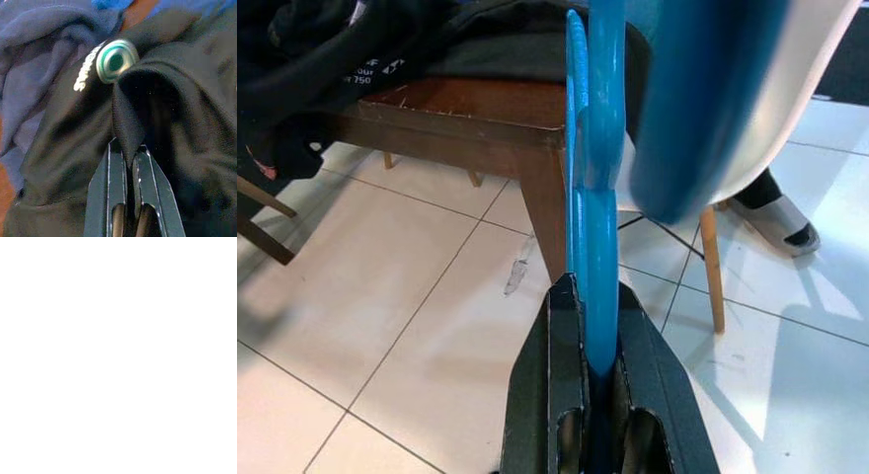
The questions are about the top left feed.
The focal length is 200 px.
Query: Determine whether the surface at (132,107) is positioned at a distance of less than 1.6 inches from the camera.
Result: No
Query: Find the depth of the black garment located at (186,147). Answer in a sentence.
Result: In this image, the depth of the black garment located at (186,147) is roughly 3.6 inches.
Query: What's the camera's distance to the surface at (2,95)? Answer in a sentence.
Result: The camera is separated from the surface at (2,95) by 9.1 inches.
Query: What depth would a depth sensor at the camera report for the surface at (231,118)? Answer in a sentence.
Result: Measured from the camera, the surface at (231,118) is 3.3 inches away.
